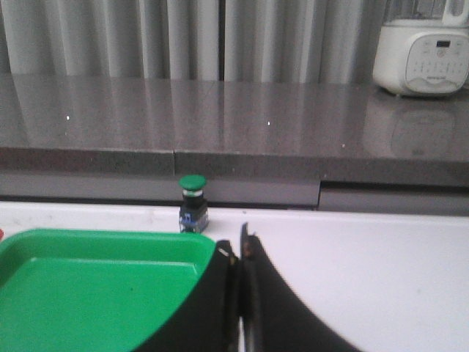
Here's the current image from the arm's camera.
Seen from the camera, the green tray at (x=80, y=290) lies at a depth of 39.5 cm.
To line up with the green tray, the gripper must shift left.
In my own camera frame, to point at the green tray I have to go down.
